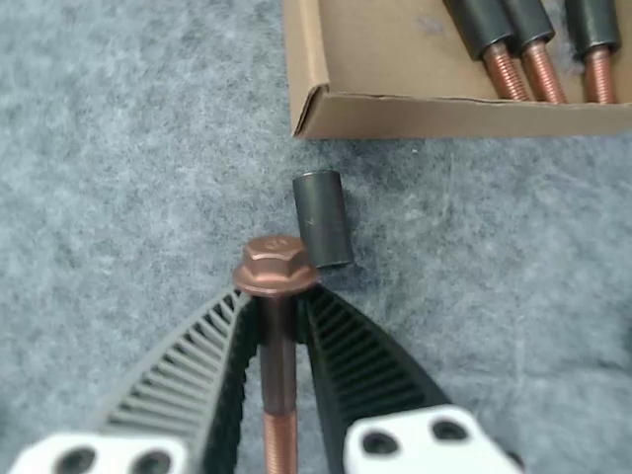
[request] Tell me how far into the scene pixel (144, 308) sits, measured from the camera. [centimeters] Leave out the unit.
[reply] 16
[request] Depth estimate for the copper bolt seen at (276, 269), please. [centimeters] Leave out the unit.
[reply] 12
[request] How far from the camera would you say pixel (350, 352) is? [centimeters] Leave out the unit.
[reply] 10
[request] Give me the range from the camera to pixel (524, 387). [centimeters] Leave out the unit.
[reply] 17
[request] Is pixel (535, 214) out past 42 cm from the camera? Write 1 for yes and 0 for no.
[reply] 0
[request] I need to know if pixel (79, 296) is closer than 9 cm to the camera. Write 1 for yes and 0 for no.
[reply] 0
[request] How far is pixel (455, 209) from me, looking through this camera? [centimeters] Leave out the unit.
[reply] 18
